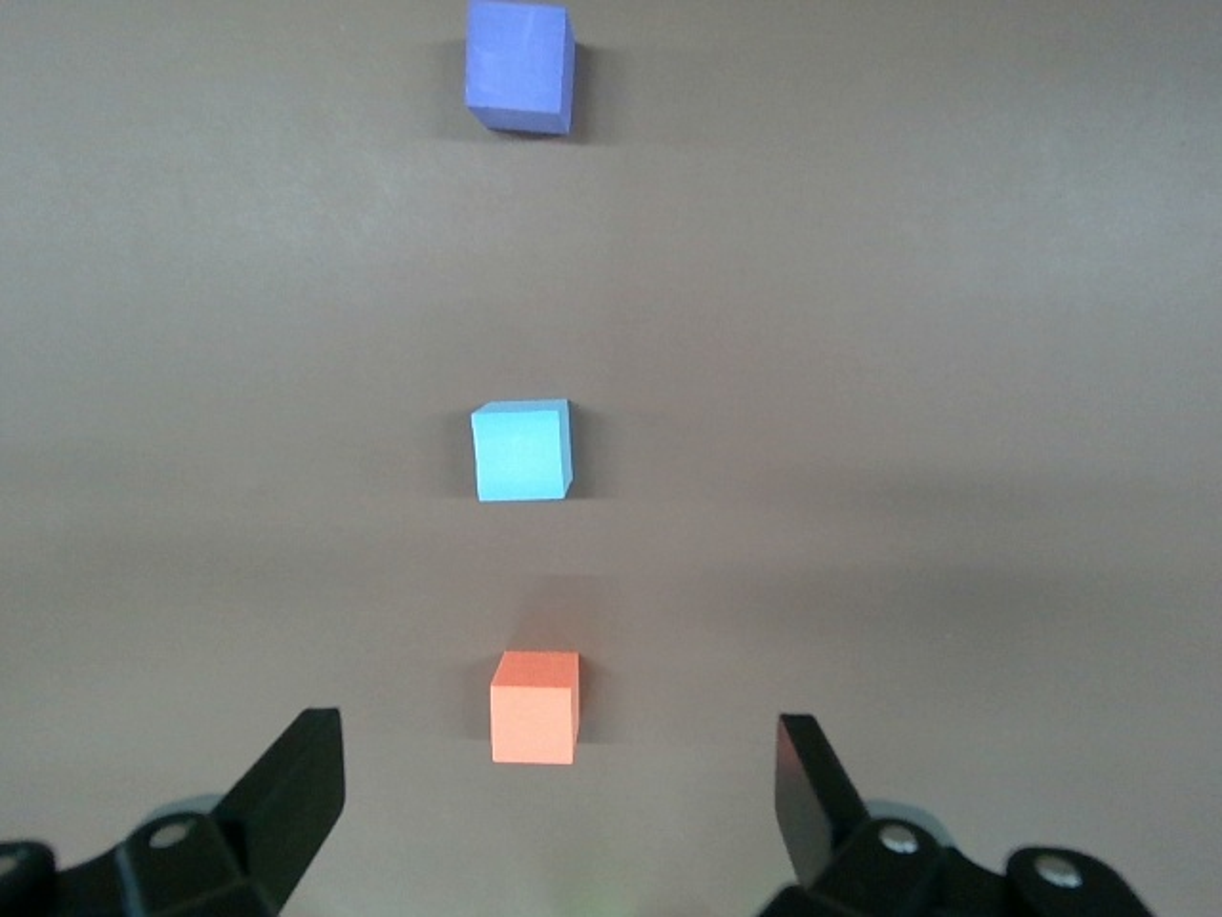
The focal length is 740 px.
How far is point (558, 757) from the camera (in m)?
0.551
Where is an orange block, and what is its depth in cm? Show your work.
Location: (537, 705)
Endpoints: (534, 652), (534, 763)
Apparent span = 763 − 652 = 111 px
Real span ≈ 8.2 cm
Distance = focal length × real span ÷ apparent span = 740 × 8.2 ÷ 111 = 54.7 cm
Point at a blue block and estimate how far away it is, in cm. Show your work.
Location: (520, 453)
Endpoints: (474, 453), (571, 448)
Apparent span = √((571 − 474)² + (453 − 448)²) = 97 px
Real span ≈ 6.5 cm
Distance = focal length × real span ÷ apparent span = 740 × 6.5 ÷ 97 = 49.6 cm
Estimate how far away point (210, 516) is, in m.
0.579
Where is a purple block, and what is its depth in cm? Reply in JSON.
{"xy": [520, 65], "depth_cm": 44.8}
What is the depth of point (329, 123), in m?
0.514
